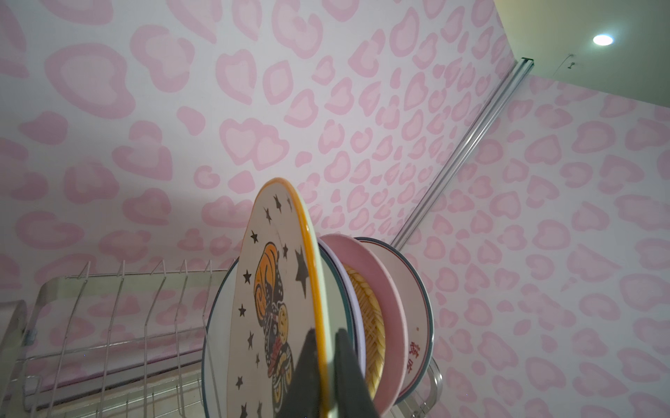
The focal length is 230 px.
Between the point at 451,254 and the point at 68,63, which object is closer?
the point at 68,63

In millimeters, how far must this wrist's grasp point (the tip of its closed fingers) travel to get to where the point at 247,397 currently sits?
111

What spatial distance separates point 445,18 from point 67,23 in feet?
1.862

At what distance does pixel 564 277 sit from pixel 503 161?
1.004 ft

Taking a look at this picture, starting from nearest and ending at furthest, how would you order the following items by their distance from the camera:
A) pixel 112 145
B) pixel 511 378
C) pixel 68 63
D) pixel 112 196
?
pixel 68 63 → pixel 112 145 → pixel 112 196 → pixel 511 378

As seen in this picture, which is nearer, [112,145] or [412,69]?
[112,145]

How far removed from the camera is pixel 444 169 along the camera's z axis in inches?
29.38

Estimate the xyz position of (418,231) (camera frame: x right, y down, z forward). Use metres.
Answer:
(0.322, 0.074, 0.812)

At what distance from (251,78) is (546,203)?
2.405 ft

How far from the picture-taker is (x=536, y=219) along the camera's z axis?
1.974ft

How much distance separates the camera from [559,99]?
590mm

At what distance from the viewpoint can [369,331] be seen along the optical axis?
0.254 meters

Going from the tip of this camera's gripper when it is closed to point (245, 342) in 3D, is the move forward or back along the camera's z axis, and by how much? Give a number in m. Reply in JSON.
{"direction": "forward", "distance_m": 0.079}

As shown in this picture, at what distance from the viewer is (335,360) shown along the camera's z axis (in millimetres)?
77

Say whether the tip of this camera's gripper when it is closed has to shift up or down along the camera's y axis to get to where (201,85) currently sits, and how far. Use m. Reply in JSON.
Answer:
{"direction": "up", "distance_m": 0.204}

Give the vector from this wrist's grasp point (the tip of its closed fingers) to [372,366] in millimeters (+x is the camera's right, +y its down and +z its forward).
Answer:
(47, 94, 135)

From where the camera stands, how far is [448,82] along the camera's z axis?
557 millimetres

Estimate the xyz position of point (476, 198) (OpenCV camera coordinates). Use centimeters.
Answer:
(45.2, -3.1, 70.0)

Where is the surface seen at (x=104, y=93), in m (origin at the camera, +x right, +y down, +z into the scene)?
(-0.250, -0.123, 0.264)

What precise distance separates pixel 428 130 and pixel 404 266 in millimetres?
439

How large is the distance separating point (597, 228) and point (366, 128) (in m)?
0.566

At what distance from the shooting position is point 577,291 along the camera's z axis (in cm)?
54.1

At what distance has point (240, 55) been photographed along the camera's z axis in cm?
31.6

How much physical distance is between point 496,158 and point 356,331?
2.354 feet

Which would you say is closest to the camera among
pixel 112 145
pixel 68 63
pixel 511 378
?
pixel 68 63

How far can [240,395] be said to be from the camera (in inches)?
6.76

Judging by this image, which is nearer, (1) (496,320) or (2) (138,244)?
(2) (138,244)
